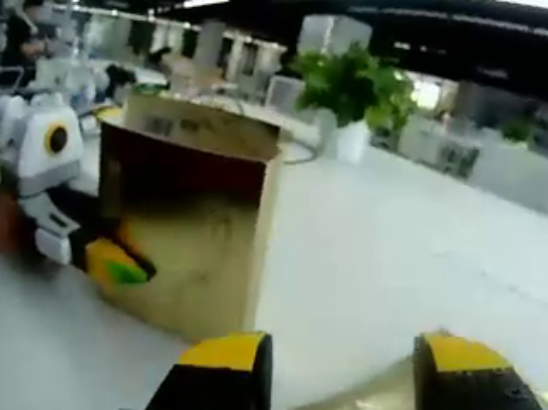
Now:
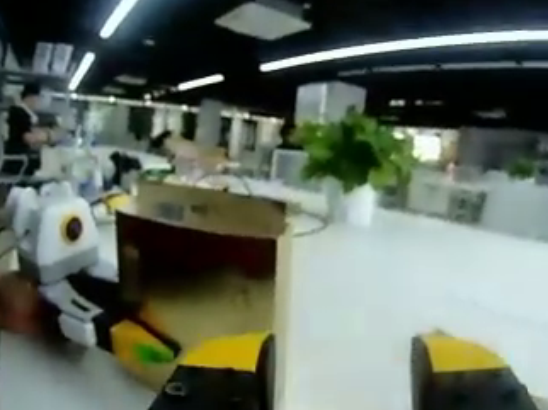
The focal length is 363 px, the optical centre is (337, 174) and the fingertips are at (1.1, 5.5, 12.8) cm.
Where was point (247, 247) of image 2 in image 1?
[234, 169]
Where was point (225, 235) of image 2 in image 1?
[213, 154]
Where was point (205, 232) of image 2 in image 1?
[192, 149]
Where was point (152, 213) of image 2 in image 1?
[139, 126]
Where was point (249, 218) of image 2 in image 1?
[239, 140]
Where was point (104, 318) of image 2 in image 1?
[81, 235]
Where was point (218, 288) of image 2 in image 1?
[200, 212]
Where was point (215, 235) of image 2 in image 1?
[202, 153]
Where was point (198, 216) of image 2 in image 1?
[187, 133]
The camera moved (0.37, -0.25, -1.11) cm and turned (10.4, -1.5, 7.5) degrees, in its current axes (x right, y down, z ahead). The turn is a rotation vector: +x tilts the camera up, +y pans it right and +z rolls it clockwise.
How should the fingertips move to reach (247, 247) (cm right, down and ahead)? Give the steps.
In image 1: (234, 169)
Lens distortion: small
With the camera's turn undone = (234, 169) rotated by (-10.4, 1.5, -7.5) degrees = (247, 248)
Disparity in y = 248 - 247 = 1 px, too small to triangulate
Depth: about 21.0 cm
Right of the camera: about -5.4 cm
Down from the camera: about 4.4 cm
From the fingertips = (right, down, depth) - fingertips = (-5.4, 4.4, 21.0) - (1.1, 5.5, 12.8) = (-6.5, -1.1, 8.2) cm
Would closing now pinch that exact spot? no
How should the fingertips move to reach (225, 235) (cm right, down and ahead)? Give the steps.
In image 1: (213, 154)
Lens distortion: small
With the camera's turn undone = (213, 154) rotated by (-10.4, 1.5, -7.5) degrees = (225, 236)
Disparity in y = 236 - 235 = 1 px, too small to triangulate
Depth: about 21.0 cm
Right of the camera: about -6.8 cm
Down from the camera: about 3.7 cm
From the fingertips = (right, down, depth) - fingertips = (-6.8, 3.7, 21.0) - (1.1, 5.5, 12.8) = (-7.9, -1.8, 8.2) cm
Would closing now pinch that exact spot? no
